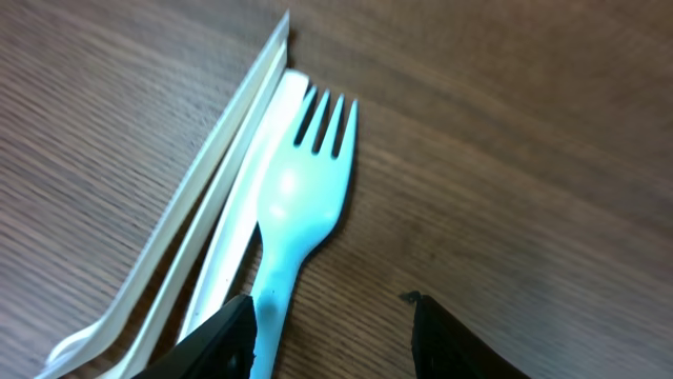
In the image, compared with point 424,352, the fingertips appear higher.
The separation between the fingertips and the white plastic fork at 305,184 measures 3.9 cm.
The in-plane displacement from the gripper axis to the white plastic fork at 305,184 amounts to 0.9 cm left and 2.6 cm up.
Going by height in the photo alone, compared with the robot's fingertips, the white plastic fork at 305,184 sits higher.
